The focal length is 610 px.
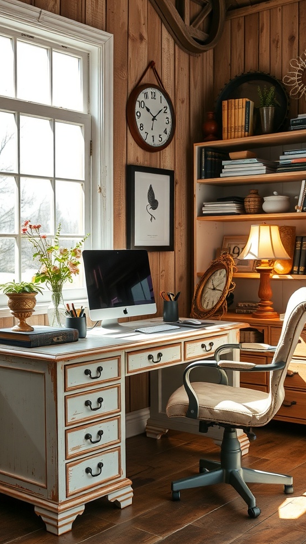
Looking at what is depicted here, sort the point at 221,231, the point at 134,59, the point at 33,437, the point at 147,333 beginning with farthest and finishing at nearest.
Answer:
1. the point at 221,231
2. the point at 134,59
3. the point at 147,333
4. the point at 33,437

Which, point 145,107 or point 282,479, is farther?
point 145,107

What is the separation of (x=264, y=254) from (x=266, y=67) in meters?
1.43

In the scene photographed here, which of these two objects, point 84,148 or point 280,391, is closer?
point 280,391

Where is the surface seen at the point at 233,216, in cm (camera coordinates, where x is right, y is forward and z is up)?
(55, 413, 37)

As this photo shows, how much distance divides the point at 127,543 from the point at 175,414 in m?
0.60

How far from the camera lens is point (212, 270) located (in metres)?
4.04

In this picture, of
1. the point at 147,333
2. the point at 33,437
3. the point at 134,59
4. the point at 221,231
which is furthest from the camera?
the point at 221,231

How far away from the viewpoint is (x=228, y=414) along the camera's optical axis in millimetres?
2666

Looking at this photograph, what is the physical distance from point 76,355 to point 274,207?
205 cm

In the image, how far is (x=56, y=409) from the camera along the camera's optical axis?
2.47 m

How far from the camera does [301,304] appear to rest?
2560 mm

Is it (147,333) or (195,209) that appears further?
(195,209)

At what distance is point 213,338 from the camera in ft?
11.1

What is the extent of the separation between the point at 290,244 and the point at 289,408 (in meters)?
1.08

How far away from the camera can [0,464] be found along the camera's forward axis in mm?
2749

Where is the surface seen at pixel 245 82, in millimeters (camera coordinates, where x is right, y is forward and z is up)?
(667, 4374, 1364)

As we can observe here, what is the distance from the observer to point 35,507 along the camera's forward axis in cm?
255

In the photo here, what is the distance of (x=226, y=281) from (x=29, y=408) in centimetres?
173

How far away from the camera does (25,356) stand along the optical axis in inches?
99.3

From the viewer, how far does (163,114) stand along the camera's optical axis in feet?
13.4

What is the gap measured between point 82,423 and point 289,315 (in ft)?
3.29

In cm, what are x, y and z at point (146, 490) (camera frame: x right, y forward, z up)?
(-3, 293, -105)
